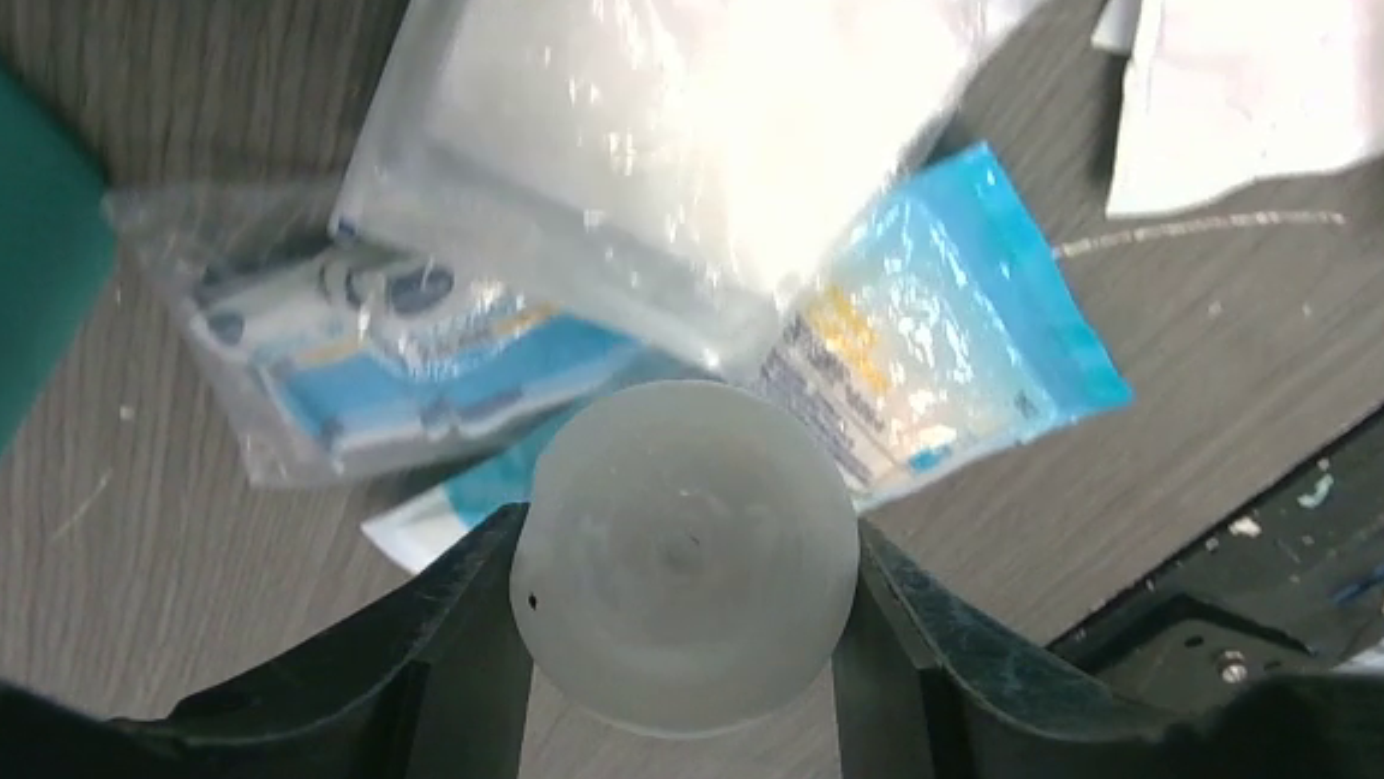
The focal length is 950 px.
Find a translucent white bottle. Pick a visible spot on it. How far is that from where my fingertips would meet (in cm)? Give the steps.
Where the fingertips would meet: pixel (675, 527), depth ≈ 14.9 cm
Translucent white bottle: pixel (681, 590), depth ≈ 12.5 cm
Ahead = object depth − fingertip depth = 12.5 − 14.9 = -2.4 cm
Right of the fingertips ≈ 0.1 cm
Down from the fingertips ≈ 0.5 cm
Distance = √(ahead² + right² + down²) = √((-2.4)² + 0.1² + 0.5²) = 2.5 cm
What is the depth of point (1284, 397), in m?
0.241
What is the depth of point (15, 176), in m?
0.154
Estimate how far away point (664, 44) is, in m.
0.157
